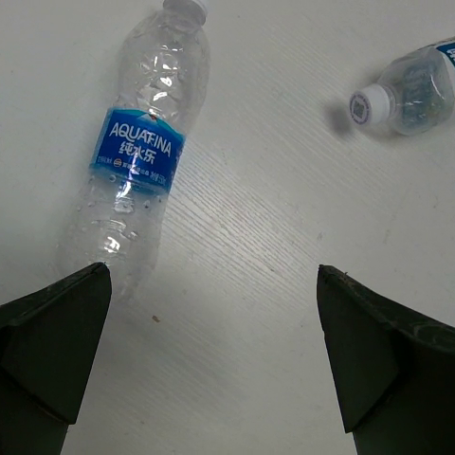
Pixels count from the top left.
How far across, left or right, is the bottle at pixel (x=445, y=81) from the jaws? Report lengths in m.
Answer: right: 0.170
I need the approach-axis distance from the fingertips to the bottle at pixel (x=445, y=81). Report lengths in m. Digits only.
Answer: 0.182
